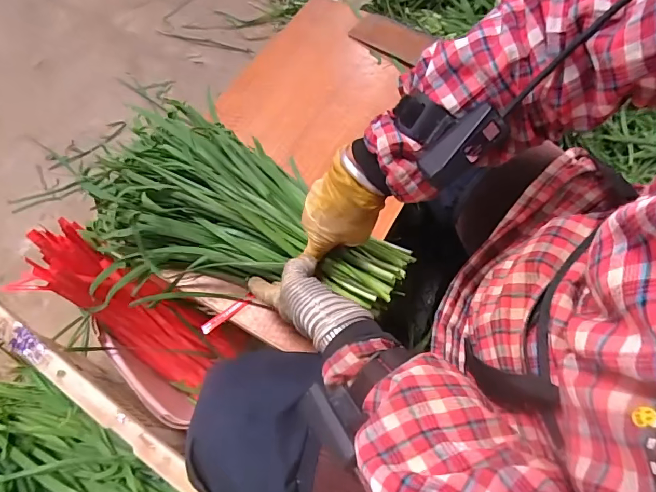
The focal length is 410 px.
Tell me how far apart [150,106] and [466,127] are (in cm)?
98.1

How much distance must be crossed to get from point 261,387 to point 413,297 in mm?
442

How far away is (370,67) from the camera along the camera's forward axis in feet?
2.374

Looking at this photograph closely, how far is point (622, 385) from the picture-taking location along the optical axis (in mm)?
192

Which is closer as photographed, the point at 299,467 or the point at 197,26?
the point at 299,467

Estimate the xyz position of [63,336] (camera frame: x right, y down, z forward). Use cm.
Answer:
(-51.2, 17.5, 80.3)

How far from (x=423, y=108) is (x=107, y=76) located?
107.9 cm

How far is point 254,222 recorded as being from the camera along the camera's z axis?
1.615ft

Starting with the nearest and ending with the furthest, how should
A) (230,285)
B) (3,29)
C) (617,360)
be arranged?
(617,360), (230,285), (3,29)

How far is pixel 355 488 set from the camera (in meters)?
0.340

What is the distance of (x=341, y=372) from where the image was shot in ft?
1.104

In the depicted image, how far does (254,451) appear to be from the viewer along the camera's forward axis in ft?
1.128

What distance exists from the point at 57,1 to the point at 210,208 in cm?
127.0

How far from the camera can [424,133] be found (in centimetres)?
34.9

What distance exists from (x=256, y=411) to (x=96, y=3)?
1.493m

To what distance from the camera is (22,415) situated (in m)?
0.539

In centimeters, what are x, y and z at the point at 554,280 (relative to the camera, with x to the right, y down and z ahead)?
(17.5, 2.7, 32.2)

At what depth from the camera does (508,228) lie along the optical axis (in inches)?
17.86

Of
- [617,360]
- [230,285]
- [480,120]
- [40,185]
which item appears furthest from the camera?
[40,185]

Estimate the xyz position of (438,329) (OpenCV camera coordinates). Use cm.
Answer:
(11.2, 8.5, 42.2)

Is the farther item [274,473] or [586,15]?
[274,473]

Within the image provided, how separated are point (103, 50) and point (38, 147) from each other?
334 mm

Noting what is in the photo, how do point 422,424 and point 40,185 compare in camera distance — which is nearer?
point 422,424
